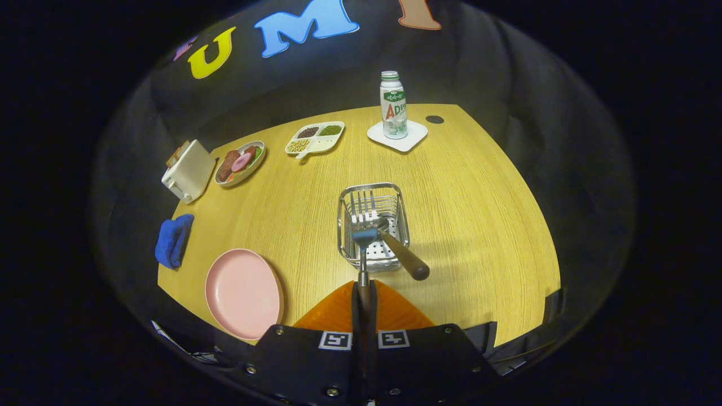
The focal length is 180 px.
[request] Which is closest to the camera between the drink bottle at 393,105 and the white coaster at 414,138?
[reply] The drink bottle
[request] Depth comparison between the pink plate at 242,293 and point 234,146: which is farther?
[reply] Point 234,146
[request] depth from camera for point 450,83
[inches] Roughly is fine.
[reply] 18 in
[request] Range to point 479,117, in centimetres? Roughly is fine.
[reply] 54 cm
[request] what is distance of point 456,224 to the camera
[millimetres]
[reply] 261 mm
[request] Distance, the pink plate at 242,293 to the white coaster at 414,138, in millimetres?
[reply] 503 mm
